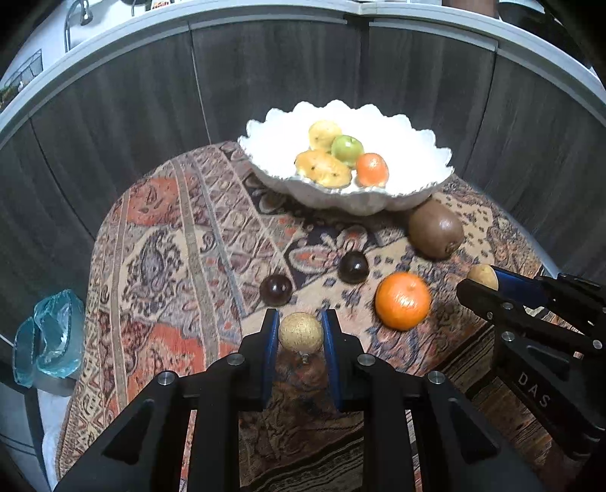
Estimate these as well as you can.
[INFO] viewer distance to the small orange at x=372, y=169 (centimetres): 26
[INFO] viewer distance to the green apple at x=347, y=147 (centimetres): 28
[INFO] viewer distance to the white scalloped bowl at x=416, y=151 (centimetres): 30
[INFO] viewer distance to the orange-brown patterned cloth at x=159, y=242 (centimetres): 24
